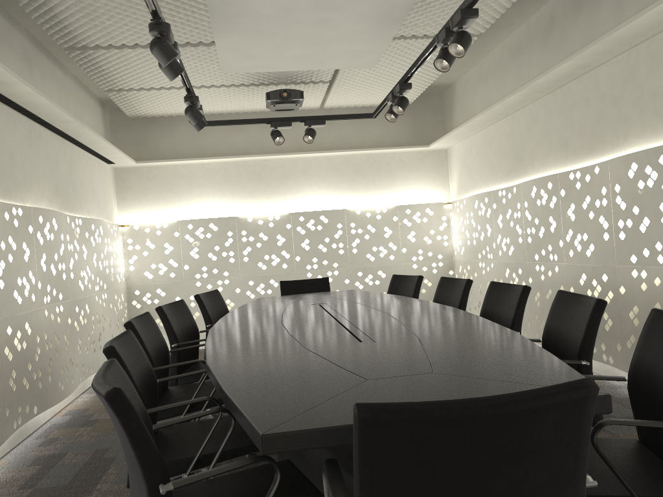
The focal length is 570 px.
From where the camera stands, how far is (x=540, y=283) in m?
4.51

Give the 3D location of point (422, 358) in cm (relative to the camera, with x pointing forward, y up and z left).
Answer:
(171, -33, -27)

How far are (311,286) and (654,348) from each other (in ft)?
11.0

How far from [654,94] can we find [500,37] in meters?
1.97

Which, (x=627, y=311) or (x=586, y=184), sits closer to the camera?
(x=627, y=311)

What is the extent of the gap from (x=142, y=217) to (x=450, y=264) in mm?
3432

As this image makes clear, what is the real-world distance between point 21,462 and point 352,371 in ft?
7.68

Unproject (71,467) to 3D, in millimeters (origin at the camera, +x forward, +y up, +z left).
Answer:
(2886, -1102, 1307)

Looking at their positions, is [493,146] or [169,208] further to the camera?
[169,208]

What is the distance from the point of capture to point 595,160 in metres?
3.77

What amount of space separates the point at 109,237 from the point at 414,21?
3479 millimetres

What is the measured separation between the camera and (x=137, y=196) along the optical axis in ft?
20.3

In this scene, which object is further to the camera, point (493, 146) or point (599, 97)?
point (493, 146)

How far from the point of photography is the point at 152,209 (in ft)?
20.4

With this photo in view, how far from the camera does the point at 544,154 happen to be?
14.5ft

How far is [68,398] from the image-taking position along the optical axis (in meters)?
4.23

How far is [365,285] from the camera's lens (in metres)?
6.34

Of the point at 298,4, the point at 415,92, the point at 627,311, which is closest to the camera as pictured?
the point at 298,4

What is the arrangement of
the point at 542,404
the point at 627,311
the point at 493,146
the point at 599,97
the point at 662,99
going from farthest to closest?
the point at 493,146, the point at 599,97, the point at 627,311, the point at 662,99, the point at 542,404

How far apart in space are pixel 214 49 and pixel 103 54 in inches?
30.5

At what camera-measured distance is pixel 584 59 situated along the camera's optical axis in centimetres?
347

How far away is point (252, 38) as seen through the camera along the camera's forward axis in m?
3.07

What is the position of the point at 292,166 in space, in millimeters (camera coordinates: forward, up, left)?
(6398, 913, 436)
